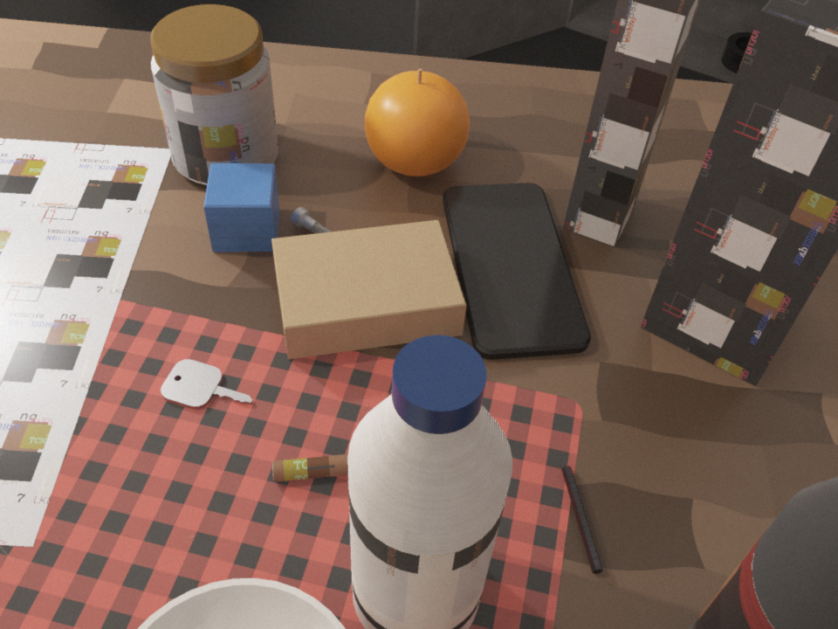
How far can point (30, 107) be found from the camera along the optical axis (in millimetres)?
624

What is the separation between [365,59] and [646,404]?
366mm

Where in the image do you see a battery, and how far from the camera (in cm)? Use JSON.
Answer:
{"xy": [310, 467], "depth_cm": 43.3}

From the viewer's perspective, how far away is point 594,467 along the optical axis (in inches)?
17.79

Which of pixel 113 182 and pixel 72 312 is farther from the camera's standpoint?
pixel 113 182

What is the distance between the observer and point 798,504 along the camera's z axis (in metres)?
0.280

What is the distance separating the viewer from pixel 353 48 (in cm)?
208.4

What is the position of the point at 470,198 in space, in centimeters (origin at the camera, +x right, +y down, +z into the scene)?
(3.5, -7.7, 57.1)

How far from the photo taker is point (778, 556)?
0.905 feet

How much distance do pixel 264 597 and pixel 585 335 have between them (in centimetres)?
23.3

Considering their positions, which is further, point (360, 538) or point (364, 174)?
point (364, 174)

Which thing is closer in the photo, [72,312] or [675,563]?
[675,563]

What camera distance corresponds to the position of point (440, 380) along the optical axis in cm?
27.0

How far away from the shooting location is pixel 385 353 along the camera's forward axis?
494 mm

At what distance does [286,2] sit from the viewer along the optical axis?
7.234 ft

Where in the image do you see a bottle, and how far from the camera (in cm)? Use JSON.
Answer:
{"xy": [426, 491], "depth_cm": 28.6}

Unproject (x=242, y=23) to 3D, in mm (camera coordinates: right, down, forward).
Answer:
(-110, -181, 532)

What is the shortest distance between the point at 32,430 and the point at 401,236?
9.04 inches

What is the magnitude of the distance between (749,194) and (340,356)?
23.3 centimetres
